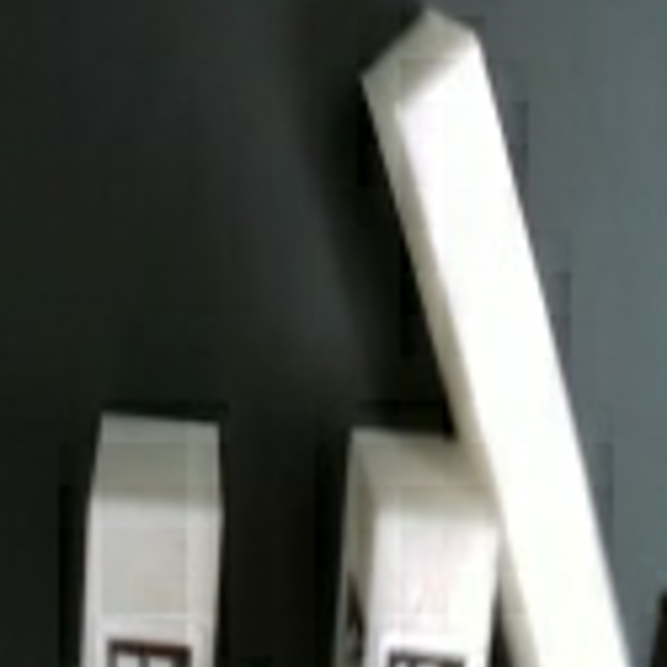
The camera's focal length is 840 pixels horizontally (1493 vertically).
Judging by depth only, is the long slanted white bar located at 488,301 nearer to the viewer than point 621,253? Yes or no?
yes

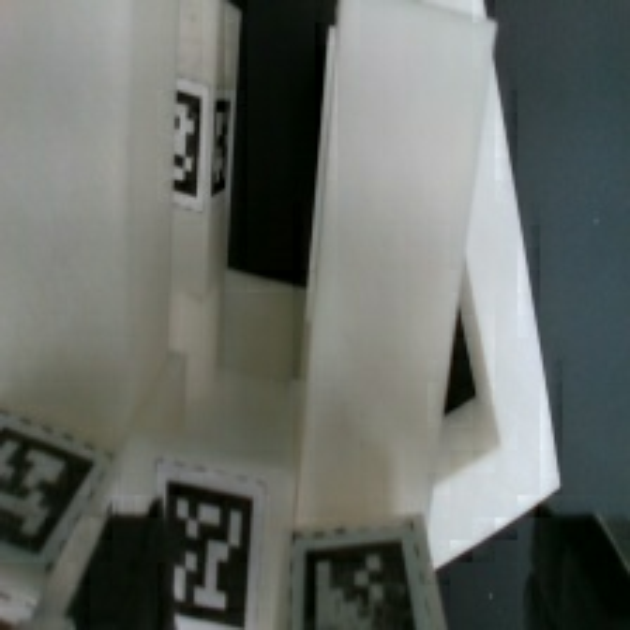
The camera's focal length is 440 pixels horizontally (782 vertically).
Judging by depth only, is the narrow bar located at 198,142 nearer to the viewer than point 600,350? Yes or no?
yes

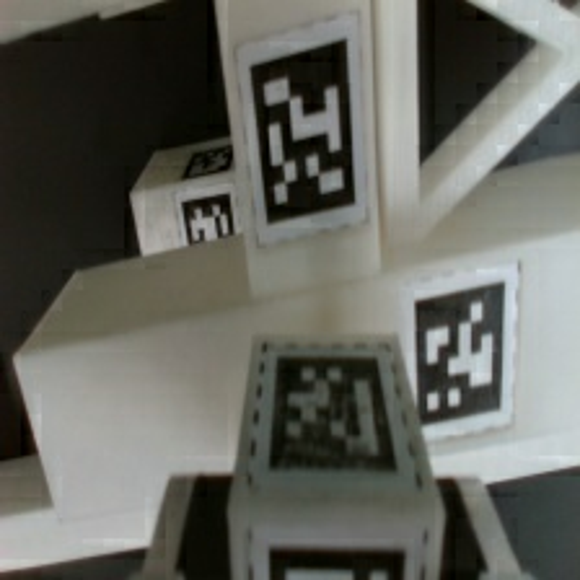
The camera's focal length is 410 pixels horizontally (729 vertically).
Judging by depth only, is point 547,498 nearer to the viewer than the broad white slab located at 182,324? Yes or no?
no

